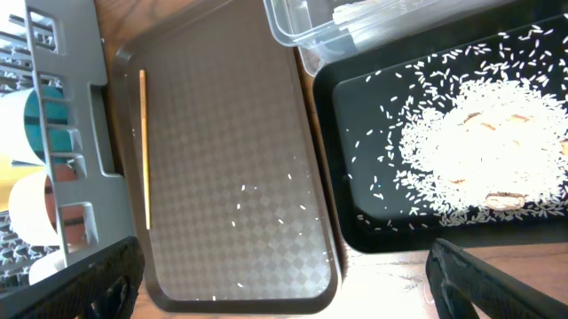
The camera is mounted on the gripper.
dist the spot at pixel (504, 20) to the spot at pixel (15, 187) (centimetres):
58.1
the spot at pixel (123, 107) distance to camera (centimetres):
45.3
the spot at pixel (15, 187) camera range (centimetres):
37.7
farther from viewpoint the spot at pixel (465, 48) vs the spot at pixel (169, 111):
spot at pixel (169, 111)
